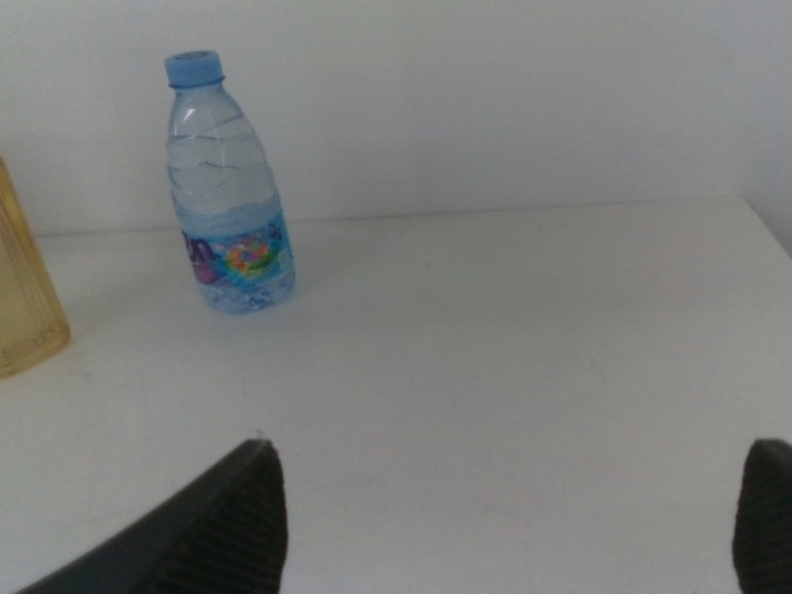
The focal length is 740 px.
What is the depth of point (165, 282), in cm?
56.6
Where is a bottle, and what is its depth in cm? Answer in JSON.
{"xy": [225, 190], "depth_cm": 47.6}
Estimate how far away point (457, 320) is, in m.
0.49
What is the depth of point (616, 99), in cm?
60.1
